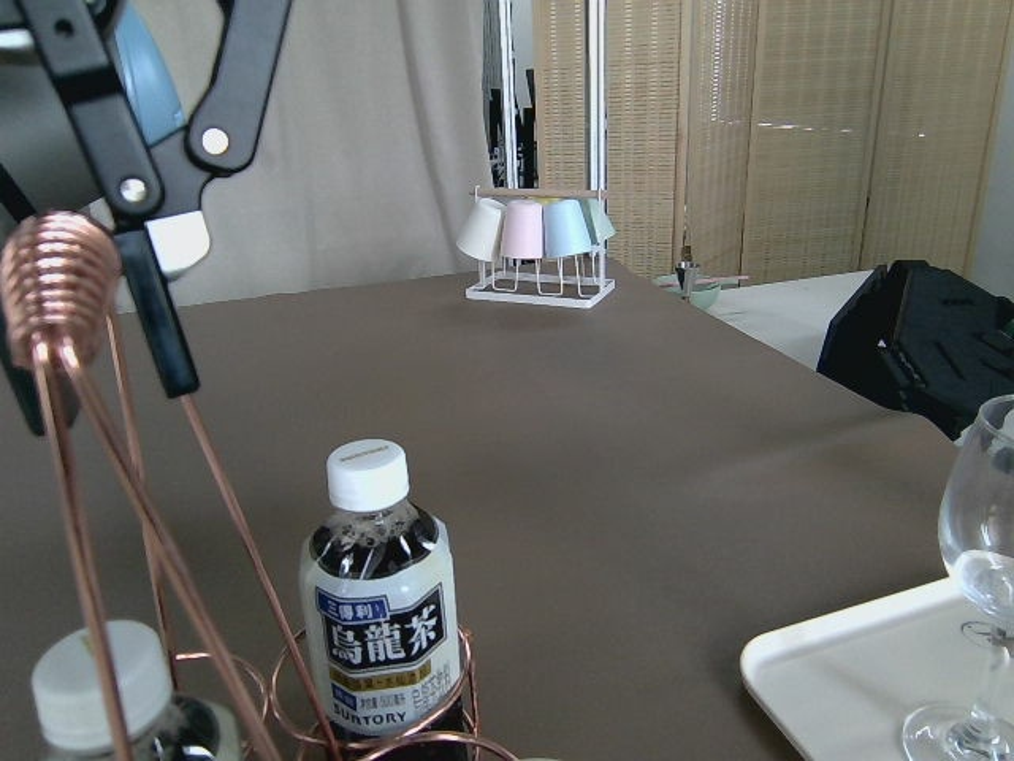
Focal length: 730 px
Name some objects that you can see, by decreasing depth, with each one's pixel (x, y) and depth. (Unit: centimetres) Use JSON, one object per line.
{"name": "woven folding screen", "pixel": [943, 72], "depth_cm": 214.0}
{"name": "beige curtain", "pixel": [371, 149], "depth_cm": 187.2}
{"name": "white cup rack", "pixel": [534, 281], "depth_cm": 131.4}
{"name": "pastel cup", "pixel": [599, 227], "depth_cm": 120.1}
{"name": "pastel cup", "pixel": [479, 237], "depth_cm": 118.8}
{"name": "pastel cup", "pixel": [522, 237], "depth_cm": 115.0}
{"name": "pastel cup", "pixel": [566, 230], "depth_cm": 113.4}
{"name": "white tray", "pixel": [842, 685], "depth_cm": 43.4}
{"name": "oolong tea bottle", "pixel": [379, 596], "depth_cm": 27.1}

